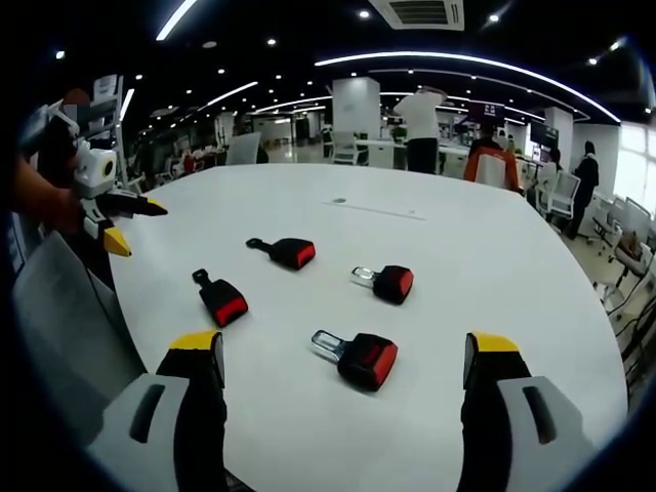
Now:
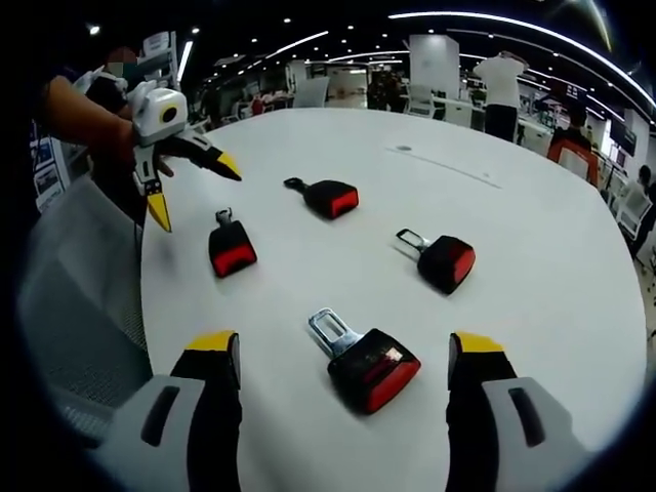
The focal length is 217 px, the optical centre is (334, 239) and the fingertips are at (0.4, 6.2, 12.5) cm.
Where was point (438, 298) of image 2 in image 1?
[393, 308]
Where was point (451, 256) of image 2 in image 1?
[396, 279]
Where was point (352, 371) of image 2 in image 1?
[353, 362]
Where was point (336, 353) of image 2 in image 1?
[338, 356]
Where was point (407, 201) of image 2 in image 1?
[351, 246]
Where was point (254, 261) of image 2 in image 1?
[246, 310]
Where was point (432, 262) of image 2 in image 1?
[382, 286]
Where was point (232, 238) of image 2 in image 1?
[224, 294]
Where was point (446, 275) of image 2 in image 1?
[395, 292]
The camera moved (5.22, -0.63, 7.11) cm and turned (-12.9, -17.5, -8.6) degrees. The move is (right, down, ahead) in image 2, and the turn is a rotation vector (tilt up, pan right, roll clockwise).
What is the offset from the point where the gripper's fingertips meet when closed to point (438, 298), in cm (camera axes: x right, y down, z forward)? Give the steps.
Same point in image 1: (393, 308)
Lens distortion: noticeable, but triangulation still works here
With the camera's turn undone = (393, 308) rotated by (12.9, 17.5, 8.6) degrees = (459, 276)
Shift in y = 276 - 298 = -22 px
Pixels from centre = 276 - 239 = 37 px
Depth = (focal length * move down - pixels from centre * move ahead) / shift = (217 * (-0.63) - 37 * 7.11) / (-22) = (-136.71 - 263.07) / (-22) = -399.78 / (-22) = 18.2 cm
Right of the camera: about 9.7 cm
Down from the camera: about 5.6 cm
Offset = (right, down, depth) - fingertips = (9.7, 5.6, 18.2) - (0.4, 6.2, 12.5) = (9.3, -0.6, 5.7) cm
Is that point where the fingertips would close? no
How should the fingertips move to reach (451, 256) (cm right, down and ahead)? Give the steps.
Same point in image 1: (396, 279)
Lens distortion: too large to triangulate
Estimated depth: about 18.8 cm
Right of the camera: about 11.3 cm
Down from the camera: about 1.7 cm
Offset = (right, down, depth) - fingertips = (11.3, 1.7, 18.8) - (0.4, 6.2, 12.5) = (10.9, -4.5, 6.3) cm
Is that point where the fingertips would close? no
